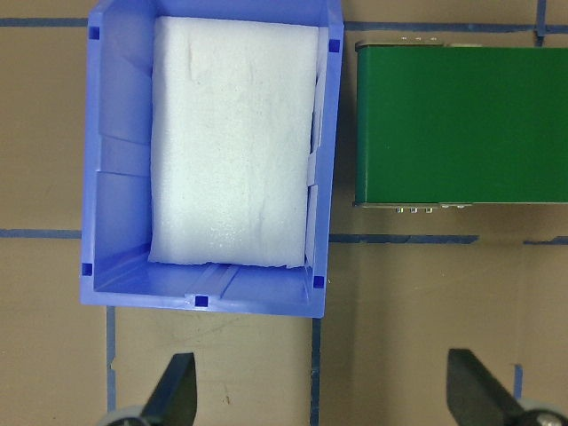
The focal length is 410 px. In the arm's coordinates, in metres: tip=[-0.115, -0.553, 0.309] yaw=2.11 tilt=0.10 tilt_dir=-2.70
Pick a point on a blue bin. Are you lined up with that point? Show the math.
Blue bin: at (119, 277)
Where the gripper would land: (298, 263)
Gap right in the picture ≈ -0.165 m
Gap up in the picture ≈ -0.001 m
Picture right, in the arm's axes = (cos(yaw), sin(yaw)) = (cos(2.11), sin(2.11)) = (-0.513, 0.858)
Picture up, in the arm's axes = (-sin(yaw), cos(yaw)) = (-0.858, -0.513)
Move = gap right * picture right + gap up * picture up = -0.165 * (-0.513, 0.858) + (-0.001) * (-0.858, -0.513) = (0.086, -0.141) m
Goal = tip + move = (-0.115, -0.553) + (0.086, -0.141) = (-0.029, -0.694) m
Length of the move = sqrt(0.086^2 + (-0.141)^2) = 0.165 m
Lined up (within 0.02 m)? 0.165 >= 0.02, so no
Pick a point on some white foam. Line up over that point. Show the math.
White foam: at (233, 82)
Where the gripper would land: (298, 263)
Gap right in the picture ≈ -0.064 m
Gap up in the picture ≈ 0.193 m
Picture right, in the arm's axes = (cos(yaw), sin(yaw)) = (cos(2.11), sin(2.11)) = (-0.513, 0.858)
Picture up, in the arm's axes = (-sin(yaw), cos(yaw)) = (-0.858, -0.513)
Move = gap right * picture right + gap up * picture up = -0.064 * (-0.513, 0.858) + 0.193 * (-0.858, -0.513) = (-0.133, -0.154) m
Goal = tip + move = (-0.115, -0.553) + (-0.133, -0.154) = (-0.248, -0.707) m
Length of the move = sqrt((-0.133)^2 + (-0.154)^2) = 0.203 m
Already lined up (within 0.02 m)? 0.203 >= 0.02, so no
